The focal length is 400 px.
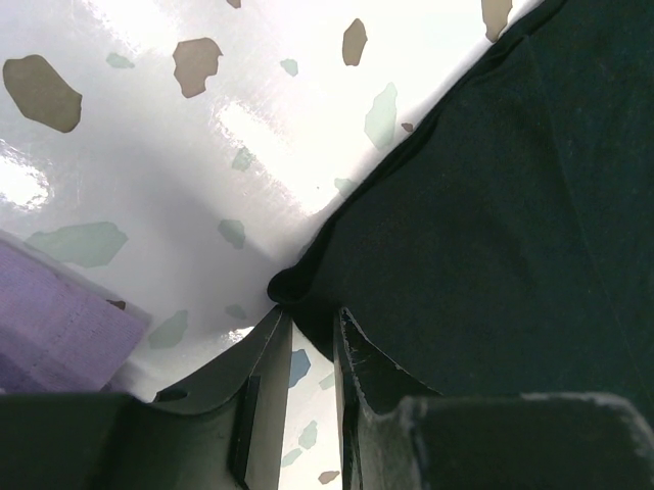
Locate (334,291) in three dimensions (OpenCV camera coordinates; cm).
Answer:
(0.0, 1.7, 15.7)

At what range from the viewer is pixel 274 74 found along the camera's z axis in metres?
0.121

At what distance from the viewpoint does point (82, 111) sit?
4.15 inches

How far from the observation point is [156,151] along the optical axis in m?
0.116

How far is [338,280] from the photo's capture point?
156 millimetres

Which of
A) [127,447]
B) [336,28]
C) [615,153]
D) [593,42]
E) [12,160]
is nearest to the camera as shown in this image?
[127,447]

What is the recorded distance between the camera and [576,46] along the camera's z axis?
16.2 cm

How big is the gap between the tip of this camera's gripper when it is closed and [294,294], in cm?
1.0

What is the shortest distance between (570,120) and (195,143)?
158 mm

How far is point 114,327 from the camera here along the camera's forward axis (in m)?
0.121

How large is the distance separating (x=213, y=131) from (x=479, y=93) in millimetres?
100

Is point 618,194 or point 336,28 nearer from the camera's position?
point 336,28

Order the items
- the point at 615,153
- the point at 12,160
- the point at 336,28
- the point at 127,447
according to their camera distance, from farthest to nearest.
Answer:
1. the point at 615,153
2. the point at 336,28
3. the point at 12,160
4. the point at 127,447

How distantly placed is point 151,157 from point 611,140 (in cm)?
20.2

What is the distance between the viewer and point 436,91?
5.72 inches

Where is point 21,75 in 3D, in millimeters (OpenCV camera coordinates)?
(-78, -43, 98)

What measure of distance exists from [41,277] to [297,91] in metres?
0.092

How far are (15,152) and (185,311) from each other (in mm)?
66

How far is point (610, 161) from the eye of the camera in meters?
0.194

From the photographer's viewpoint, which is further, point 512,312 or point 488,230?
point 512,312

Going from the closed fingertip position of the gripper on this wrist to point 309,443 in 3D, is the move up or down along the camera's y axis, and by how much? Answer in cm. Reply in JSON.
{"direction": "down", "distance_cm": 6.4}

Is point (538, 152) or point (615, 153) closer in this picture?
point (538, 152)

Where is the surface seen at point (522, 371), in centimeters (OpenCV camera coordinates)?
(10.6, 6.9, 22.2)

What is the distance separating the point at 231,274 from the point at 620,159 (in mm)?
195

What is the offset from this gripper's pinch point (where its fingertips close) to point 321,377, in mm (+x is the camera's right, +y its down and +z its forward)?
(3, 31, 22)

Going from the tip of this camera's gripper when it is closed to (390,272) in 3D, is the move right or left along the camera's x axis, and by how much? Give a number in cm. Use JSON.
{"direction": "right", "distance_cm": 3.2}

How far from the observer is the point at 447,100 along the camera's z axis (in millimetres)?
148
